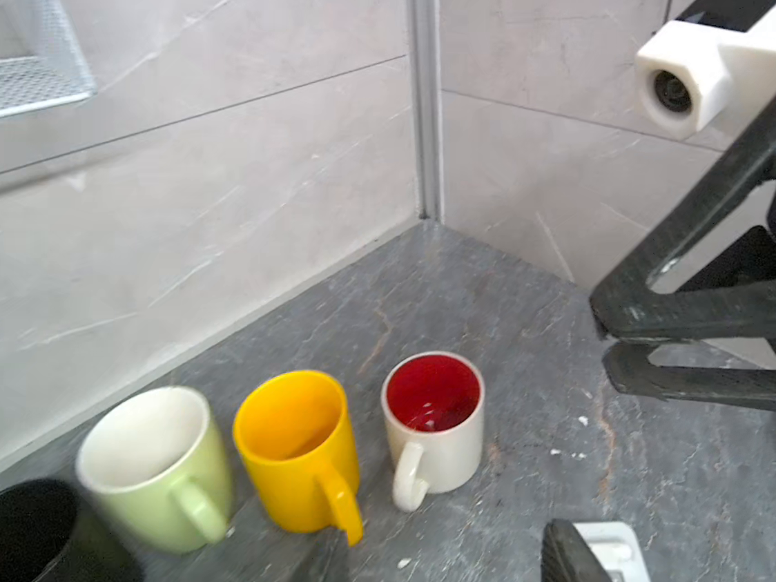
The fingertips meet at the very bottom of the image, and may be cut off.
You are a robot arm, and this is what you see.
Suppose you drive the end effector forward by 10 cm. Would you still come up short of the yellow mug @ (291,421)? (Y/N) Y.
For alignment with the light green mug @ (181,484), is a rightward move of the end effector required? (Y/N) N.
Which way, and how far, should the hand shift sideways to be centered on the yellow mug @ (291,421) (centimetres)? Number only. Positive means right. -12.5
Checking alignment with the handle @ (406,487): does the arm go left or right? left
left/right distance from the fingertips to the red-lined mug @ (434,384)
(Unit: centimetres) Number only. Use signs: + is right. -0.6
